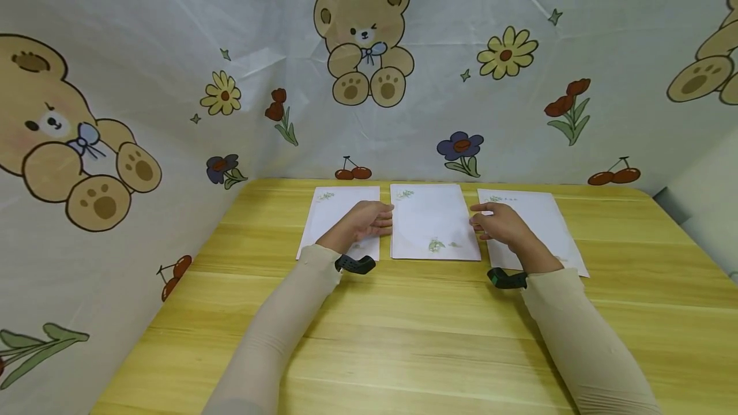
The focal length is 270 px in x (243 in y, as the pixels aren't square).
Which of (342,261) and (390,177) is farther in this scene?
(390,177)

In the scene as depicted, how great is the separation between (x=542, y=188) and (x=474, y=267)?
12.48 inches

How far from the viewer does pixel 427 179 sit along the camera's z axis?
704mm

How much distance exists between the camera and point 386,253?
54.8cm

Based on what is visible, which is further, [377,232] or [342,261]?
[377,232]

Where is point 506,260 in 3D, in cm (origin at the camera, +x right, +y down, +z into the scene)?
(26.8, 11.2, 51.5)

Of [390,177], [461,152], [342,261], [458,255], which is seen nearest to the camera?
[342,261]

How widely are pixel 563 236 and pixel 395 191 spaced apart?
372 millimetres

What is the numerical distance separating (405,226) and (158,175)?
0.460 meters

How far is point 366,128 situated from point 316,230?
0.278 meters

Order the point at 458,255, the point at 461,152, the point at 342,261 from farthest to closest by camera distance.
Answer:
the point at 461,152 > the point at 458,255 > the point at 342,261

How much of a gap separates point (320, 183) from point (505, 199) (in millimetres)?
465

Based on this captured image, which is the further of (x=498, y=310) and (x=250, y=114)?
(x=250, y=114)

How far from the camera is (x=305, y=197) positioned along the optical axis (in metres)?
0.691

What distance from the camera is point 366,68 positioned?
0.526 meters

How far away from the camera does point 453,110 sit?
54.3 centimetres

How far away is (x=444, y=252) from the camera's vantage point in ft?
1.758

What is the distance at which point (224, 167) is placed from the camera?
625mm

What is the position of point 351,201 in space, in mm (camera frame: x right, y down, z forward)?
(-36, -17, 671)

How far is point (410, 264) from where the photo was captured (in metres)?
0.526

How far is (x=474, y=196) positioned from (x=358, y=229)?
1.071ft

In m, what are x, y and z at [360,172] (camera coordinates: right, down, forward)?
(-0.014, -0.101, 0.709)

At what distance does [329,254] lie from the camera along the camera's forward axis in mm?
439
